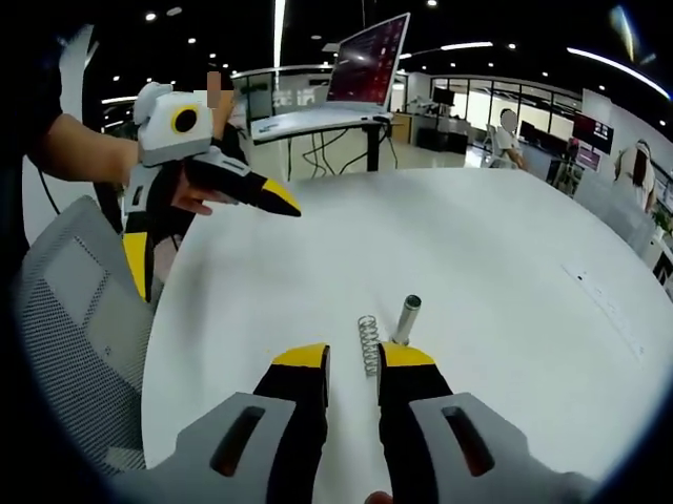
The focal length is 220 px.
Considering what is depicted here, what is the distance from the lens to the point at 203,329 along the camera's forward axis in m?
0.176

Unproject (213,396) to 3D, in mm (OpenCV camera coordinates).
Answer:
(-104, 117, 124)

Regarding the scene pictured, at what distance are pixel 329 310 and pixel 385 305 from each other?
0.176 ft

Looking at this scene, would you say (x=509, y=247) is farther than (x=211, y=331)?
Yes

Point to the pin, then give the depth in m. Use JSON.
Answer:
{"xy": [405, 318], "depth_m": 0.145}

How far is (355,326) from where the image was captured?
189mm

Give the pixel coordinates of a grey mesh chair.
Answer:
(74,316)

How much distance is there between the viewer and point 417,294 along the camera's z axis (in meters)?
0.217

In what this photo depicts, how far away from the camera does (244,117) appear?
437.3 cm

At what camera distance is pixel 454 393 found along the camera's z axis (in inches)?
5.09

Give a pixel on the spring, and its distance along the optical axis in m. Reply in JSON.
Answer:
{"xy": [368, 344], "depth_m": 0.168}

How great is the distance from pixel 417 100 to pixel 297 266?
19.045 feet

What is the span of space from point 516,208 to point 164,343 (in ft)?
2.175

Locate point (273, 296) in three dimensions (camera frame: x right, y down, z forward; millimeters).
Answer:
(-73, 50, 217)

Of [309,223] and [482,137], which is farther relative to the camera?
[482,137]

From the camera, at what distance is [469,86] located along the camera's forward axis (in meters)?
4.049

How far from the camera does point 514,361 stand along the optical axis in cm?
13.9

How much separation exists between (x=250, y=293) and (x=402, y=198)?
0.318 metres

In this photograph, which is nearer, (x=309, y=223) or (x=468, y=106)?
(x=309, y=223)

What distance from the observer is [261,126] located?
1.216 ft
